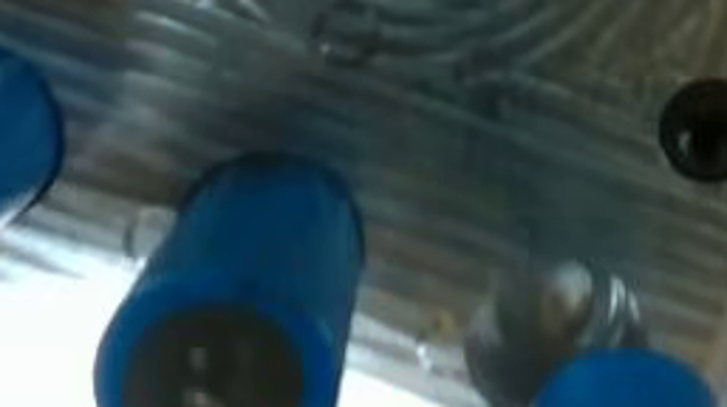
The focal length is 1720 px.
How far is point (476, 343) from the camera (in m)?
0.18
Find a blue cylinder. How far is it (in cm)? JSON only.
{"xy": [224, 346], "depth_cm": 12.9}
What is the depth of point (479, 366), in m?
0.18
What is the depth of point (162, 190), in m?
0.17
